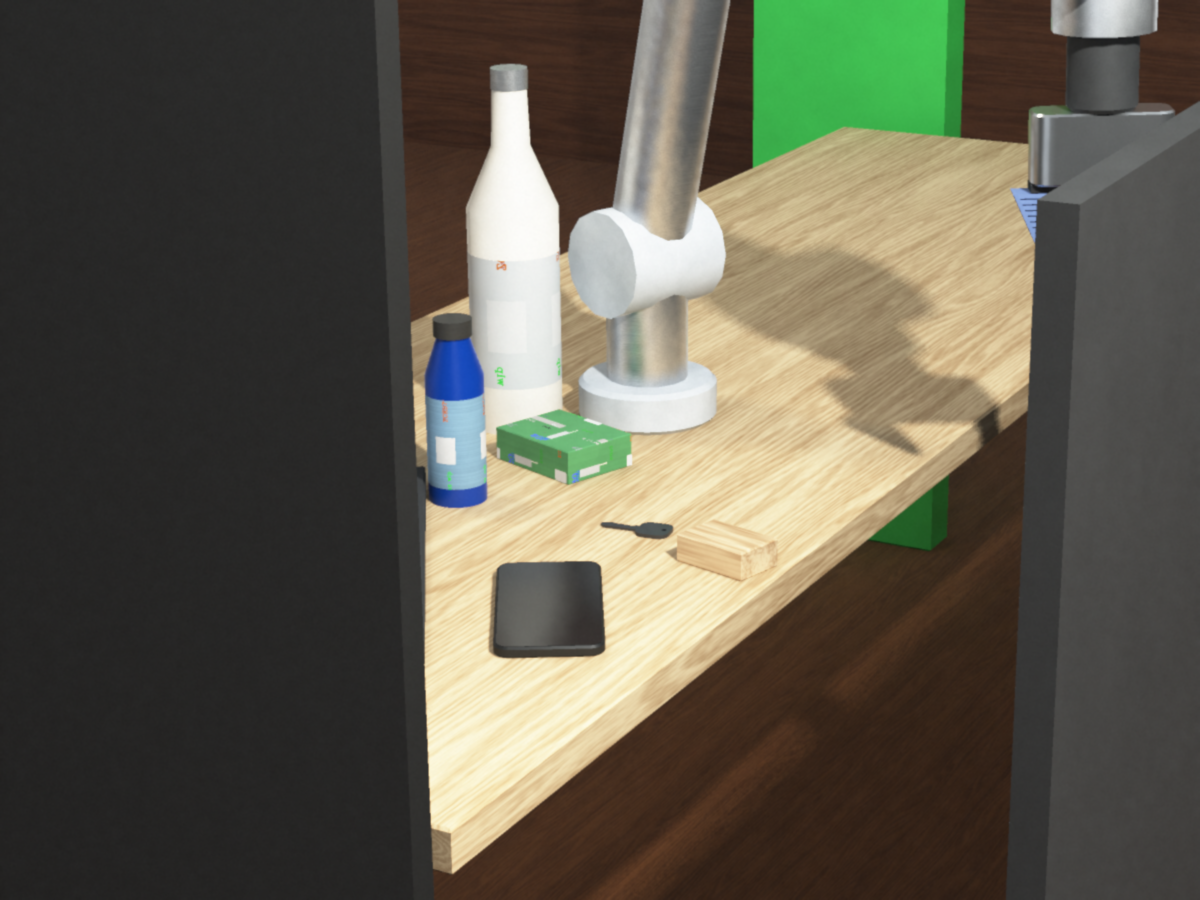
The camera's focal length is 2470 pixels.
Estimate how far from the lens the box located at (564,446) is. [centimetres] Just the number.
194
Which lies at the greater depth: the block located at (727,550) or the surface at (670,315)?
surface at (670,315)
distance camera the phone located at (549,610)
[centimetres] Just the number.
168
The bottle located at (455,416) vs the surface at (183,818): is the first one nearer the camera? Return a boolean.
False
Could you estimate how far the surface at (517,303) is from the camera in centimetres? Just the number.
202
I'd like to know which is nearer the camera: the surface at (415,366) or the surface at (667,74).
surface at (667,74)
